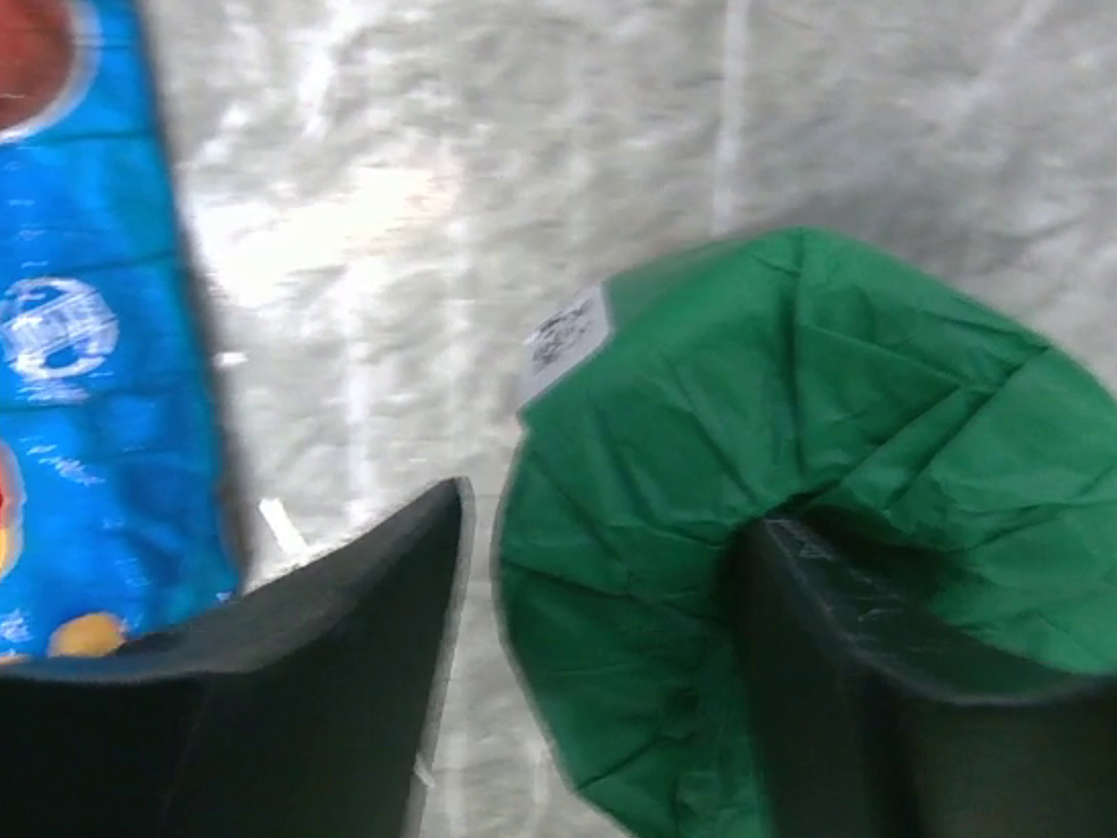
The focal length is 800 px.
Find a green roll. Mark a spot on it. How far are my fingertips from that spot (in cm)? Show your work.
Where the fingertips would meet: at (595, 503), depth ≈ 14.9 cm
Green roll: at (789, 372), depth ≈ 12.1 cm
Ahead = object depth - fingertip depth = 12.1 - 14.9 = -2.8 cm
Right of the fingertips ≈ 3.1 cm
Down from the fingertips ≈ -2.3 cm
Distance = √(ahead² + right² + down²) = √((-2.8)² + 3.1² + (-2.3)²) = 4.8 cm
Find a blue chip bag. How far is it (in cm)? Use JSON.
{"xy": [102, 541], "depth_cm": 20.1}
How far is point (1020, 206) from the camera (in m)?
0.226
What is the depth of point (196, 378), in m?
0.215
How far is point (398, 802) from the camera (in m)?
0.111
